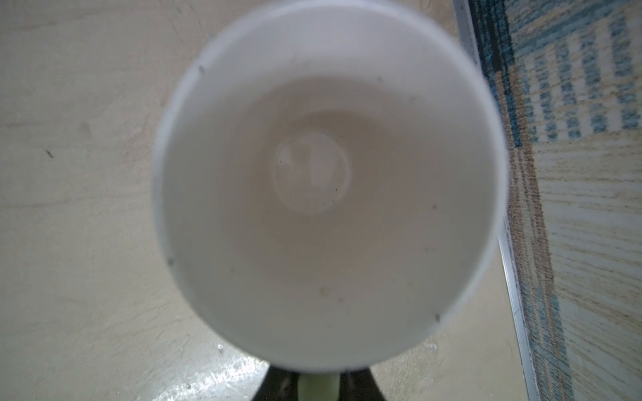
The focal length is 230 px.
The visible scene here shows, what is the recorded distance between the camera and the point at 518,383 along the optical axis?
20.0 cm

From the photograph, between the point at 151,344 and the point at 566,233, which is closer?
the point at 151,344

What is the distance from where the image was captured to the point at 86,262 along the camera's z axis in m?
0.141

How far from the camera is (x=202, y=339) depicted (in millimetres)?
156

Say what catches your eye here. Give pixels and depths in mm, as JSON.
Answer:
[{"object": "patterned wall", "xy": [572, 174], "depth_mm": 169}]

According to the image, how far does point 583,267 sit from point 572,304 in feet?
0.126

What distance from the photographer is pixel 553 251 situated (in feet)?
0.641

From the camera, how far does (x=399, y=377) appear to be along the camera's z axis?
18.1 cm

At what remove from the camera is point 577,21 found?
0.145m

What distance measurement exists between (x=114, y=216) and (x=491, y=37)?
0.320 metres

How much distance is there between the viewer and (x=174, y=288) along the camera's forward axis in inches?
5.91

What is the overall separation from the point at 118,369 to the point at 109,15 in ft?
0.684

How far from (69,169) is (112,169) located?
0.023 metres

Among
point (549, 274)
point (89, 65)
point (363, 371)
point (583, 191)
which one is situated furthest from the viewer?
point (549, 274)

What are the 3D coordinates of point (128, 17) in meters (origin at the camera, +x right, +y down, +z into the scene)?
(-0.111, -0.099, 0.133)

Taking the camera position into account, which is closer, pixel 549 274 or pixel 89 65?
pixel 89 65

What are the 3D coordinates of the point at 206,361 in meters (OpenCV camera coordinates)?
(-0.078, 0.108, 0.158)

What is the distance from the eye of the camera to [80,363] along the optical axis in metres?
0.147
